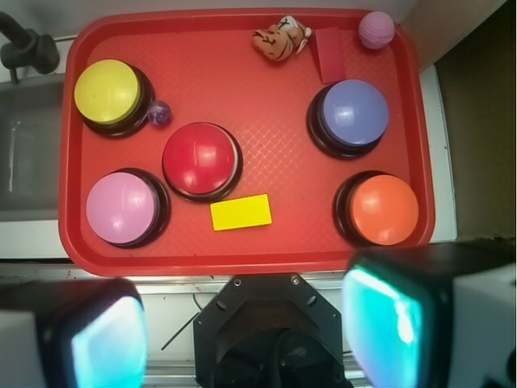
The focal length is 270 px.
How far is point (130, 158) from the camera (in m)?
0.30
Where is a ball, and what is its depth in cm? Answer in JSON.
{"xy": [158, 111], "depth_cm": 27.6}
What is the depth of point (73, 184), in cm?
28.6
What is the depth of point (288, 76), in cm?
30.6
